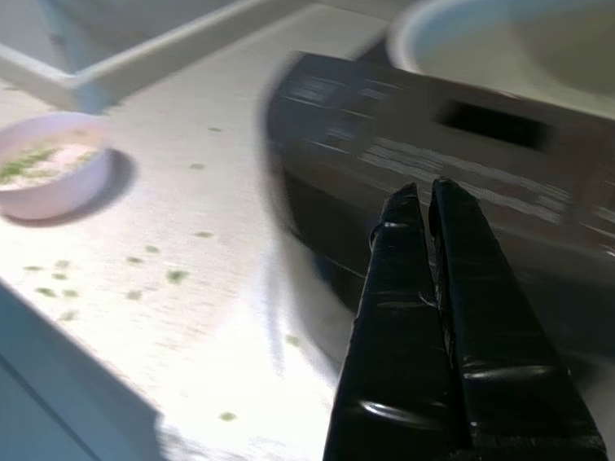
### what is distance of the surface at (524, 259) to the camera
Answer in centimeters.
I'd say 15 cm.

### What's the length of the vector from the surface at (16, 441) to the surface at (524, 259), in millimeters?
They're about 800 mm apart.

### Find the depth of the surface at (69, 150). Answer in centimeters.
Looks like 52 cm.

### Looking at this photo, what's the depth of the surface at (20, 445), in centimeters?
Looks like 77 cm.

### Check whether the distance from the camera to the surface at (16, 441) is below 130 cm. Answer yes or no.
Yes

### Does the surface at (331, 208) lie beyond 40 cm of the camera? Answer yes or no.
No

